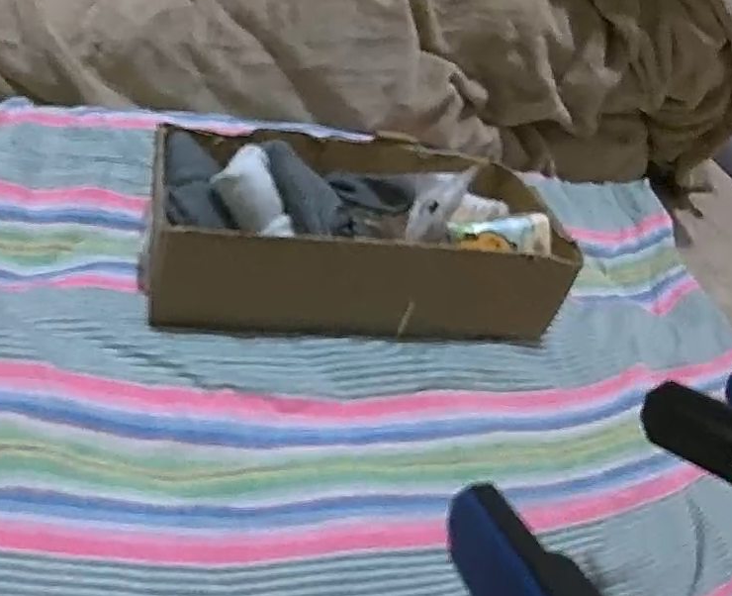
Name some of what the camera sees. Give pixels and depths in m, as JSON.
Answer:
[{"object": "shallow cardboard box", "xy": [357, 288], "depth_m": 0.325}, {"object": "cartoon-printed tissue pack", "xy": [501, 231], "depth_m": 0.352}, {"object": "striped towel", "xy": [110, 476], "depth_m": 0.233}]

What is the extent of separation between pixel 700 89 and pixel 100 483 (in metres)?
0.705

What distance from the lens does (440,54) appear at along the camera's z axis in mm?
537

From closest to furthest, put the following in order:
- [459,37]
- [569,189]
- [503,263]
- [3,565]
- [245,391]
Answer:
[3,565]
[245,391]
[503,263]
[459,37]
[569,189]

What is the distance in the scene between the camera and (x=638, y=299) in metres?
0.550

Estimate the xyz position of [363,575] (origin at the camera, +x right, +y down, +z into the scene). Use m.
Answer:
(0.004, 0.115, 0.237)

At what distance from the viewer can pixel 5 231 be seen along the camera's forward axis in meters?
0.340

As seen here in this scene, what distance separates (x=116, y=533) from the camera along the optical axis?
0.704 feet

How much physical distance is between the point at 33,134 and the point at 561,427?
16.41 inches

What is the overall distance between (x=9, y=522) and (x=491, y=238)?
289mm

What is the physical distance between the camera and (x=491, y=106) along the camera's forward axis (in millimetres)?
584

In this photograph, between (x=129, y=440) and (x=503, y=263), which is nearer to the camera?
(x=129, y=440)

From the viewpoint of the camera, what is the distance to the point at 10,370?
0.797ft

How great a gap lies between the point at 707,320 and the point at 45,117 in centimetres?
60.5

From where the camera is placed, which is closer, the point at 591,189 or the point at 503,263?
the point at 503,263

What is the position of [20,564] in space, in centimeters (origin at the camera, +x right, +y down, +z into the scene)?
(-12.6, 10.3, 18.6)

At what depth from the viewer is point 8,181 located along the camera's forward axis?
35.5 centimetres

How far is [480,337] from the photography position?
0.383 meters
